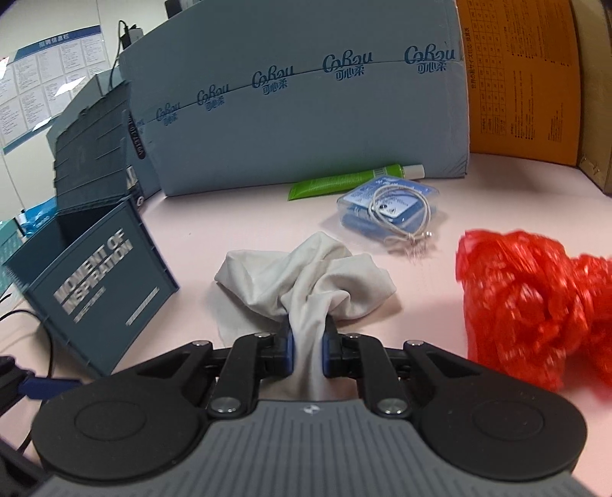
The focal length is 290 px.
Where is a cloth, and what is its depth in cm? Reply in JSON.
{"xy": [309, 283], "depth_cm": 14.0}
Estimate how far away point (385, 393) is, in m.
0.06
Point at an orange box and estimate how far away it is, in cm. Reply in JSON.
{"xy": [526, 102], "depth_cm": 26.2}
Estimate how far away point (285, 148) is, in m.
0.32
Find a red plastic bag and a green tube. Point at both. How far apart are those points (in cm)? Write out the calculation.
Red plastic bag: at (536, 306), depth ~ 8.9 cm
Green tube: at (340, 183), depth ~ 30.2 cm
Difference across the image ~ 11.5 cm
Depth difference = 30.2 - 8.9 = 21.3 cm
Total distance = sqrt(difference across the image**2 + depth difference**2) = sqrt(11.5**2 + 21.3**2) = 24.2 cm
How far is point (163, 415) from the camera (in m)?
0.05
